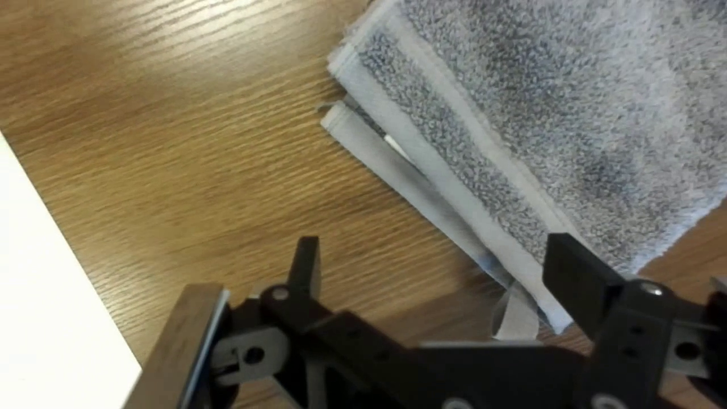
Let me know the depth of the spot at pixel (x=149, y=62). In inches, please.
7.8 inches
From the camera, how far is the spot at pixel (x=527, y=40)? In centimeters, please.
18.9 centimeters
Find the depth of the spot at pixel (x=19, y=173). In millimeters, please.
206 millimeters
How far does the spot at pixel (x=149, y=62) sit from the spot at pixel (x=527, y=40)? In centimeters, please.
17.6 centimeters
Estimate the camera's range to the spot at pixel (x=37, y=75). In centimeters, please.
19.3 centimeters
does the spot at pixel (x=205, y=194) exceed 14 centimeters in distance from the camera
Yep
